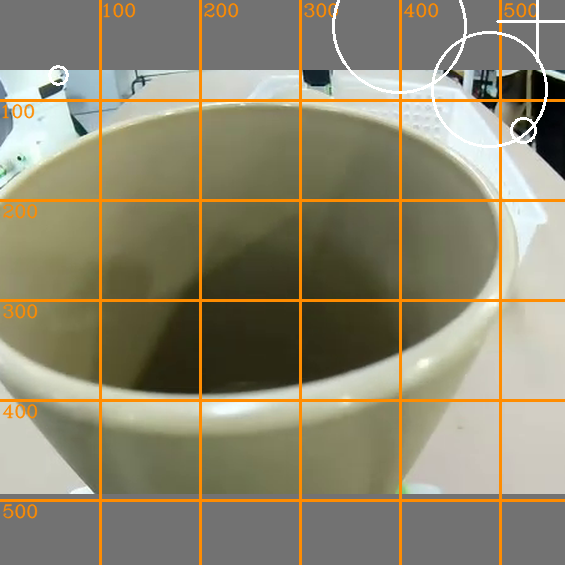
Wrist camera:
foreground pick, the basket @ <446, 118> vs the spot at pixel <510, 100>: the basket @ <446, 118>
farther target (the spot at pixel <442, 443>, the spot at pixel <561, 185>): the spot at pixel <561, 185>
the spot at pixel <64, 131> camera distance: 74.8 cm
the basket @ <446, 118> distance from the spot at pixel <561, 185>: 14.6 cm
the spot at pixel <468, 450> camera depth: 19.6 cm
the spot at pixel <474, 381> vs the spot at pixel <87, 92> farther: the spot at pixel <87, 92>
